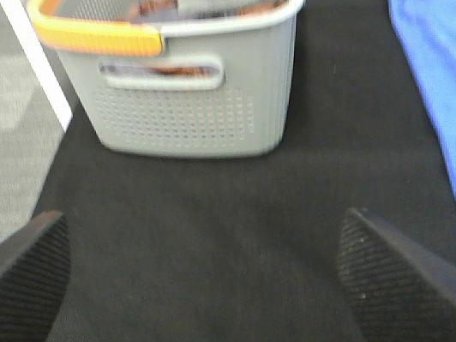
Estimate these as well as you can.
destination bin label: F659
Q: Which vertical way does the arm shift, in its camera's picture, to aim straight at the orange-trimmed handle at <94, 29>?
A: The gripper, to aim squarely at the orange-trimmed handle at <94, 29>, must move in the image up.
Q: How far does the hand have to reach forward to get level with the orange-trimmed handle at <94, 29>?
A: Counting only the direction the gripper points, the orange-trimmed handle at <94, 29> is ahead of the jaw tips by 27.1 cm.
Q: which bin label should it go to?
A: it should go to bin F659.
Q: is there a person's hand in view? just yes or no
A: no
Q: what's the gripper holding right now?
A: it isn't holding anything, there's nothing between its fingers.
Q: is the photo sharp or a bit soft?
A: it's a bit soft and blurry overall.
